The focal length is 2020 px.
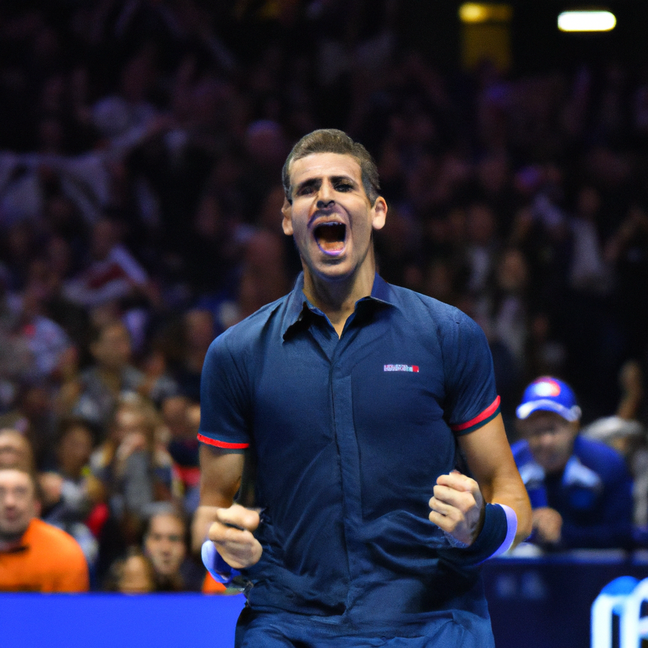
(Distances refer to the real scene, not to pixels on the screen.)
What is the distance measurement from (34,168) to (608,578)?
10.6 meters

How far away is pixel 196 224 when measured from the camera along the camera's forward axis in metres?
16.0

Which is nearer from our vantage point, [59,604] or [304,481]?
[304,481]

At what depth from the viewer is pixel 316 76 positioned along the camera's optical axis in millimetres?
17719

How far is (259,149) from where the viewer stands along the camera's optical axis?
52.5ft

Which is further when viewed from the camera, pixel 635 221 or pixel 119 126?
pixel 119 126

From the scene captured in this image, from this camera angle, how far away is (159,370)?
13.6m

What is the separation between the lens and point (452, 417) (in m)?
4.66

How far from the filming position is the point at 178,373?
13305 mm

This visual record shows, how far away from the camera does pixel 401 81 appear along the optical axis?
17391 mm

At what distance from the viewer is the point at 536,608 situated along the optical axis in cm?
717

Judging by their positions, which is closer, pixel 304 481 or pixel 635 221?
pixel 304 481

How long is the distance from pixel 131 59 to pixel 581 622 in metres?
11.9

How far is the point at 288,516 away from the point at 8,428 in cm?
618

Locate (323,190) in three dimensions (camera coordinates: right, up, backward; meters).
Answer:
(0.00, 0.31, -4.69)

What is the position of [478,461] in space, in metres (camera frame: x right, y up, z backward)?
(0.36, -0.32, -4.71)

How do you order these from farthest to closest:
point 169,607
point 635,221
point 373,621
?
point 635,221
point 169,607
point 373,621

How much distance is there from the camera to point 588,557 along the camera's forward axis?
721 cm

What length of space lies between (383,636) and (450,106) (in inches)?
516

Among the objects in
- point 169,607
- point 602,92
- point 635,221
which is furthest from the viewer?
point 602,92

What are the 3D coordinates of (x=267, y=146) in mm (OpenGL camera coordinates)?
(-443, 1404, -15984)

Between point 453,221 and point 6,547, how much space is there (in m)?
6.95

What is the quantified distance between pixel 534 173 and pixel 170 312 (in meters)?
3.19
